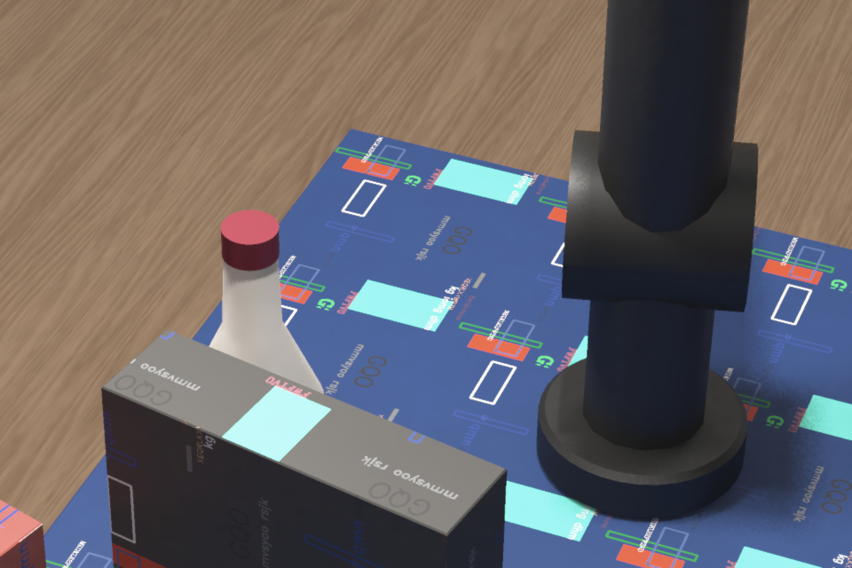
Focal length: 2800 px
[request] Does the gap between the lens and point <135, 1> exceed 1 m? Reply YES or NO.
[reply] YES
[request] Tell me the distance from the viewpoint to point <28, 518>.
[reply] 1.42 m
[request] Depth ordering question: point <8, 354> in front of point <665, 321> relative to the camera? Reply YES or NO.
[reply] NO
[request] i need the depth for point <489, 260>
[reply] 1.92 m
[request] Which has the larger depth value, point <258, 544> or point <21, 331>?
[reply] Point <21, 331>
